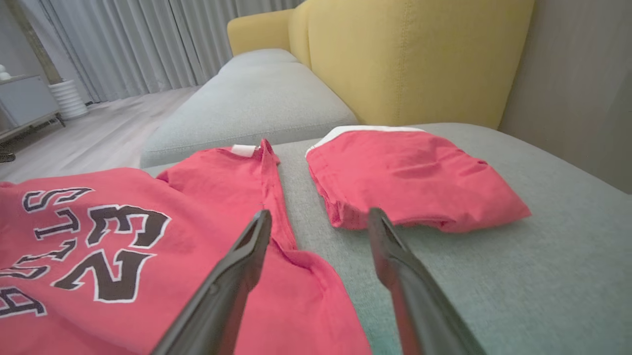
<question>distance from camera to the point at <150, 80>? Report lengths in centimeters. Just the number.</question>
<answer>309.4</answer>
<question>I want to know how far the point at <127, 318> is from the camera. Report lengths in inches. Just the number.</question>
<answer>5.7</answer>
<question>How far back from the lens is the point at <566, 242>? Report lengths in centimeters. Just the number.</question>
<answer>18.5</answer>
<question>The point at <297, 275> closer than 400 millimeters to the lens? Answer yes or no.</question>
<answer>Yes.</answer>
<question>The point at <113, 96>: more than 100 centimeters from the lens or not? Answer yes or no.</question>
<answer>Yes.</answer>
